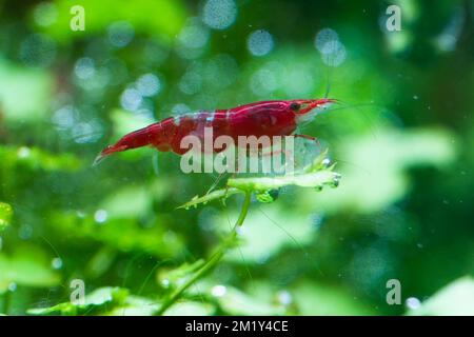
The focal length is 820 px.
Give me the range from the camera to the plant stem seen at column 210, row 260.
7.9 cm
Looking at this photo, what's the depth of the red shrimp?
8.4 cm
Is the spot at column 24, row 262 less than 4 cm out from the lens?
no
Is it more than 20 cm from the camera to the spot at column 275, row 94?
no
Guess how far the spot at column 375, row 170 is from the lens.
9.9 cm
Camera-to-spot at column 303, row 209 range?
9.3 cm
